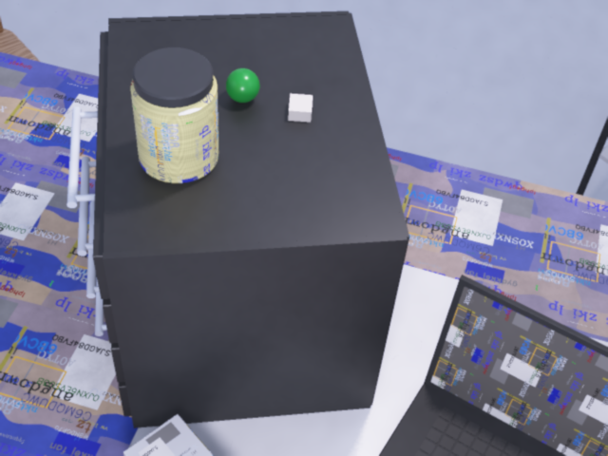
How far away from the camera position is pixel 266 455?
117.2 cm

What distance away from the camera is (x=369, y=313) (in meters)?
1.052

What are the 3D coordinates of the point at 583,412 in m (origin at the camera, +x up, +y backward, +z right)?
(-0.227, -1.114, 0.343)

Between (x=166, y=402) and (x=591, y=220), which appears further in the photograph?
(x=591, y=220)

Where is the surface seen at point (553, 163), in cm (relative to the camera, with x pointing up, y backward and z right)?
(18.9, -268.3, 73.7)

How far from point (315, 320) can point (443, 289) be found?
0.370 metres

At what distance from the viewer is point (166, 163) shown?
962mm

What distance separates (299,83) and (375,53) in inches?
75.58

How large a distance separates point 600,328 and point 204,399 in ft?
1.950

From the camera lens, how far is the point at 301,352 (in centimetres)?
109.8

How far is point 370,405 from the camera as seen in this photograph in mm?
1218

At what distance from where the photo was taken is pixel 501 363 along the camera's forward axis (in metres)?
1.142

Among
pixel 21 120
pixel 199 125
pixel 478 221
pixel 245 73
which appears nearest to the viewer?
pixel 199 125

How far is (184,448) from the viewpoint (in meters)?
1.092

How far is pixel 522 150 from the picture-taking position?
106.80 inches

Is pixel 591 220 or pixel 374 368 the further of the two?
pixel 591 220

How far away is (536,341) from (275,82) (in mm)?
445
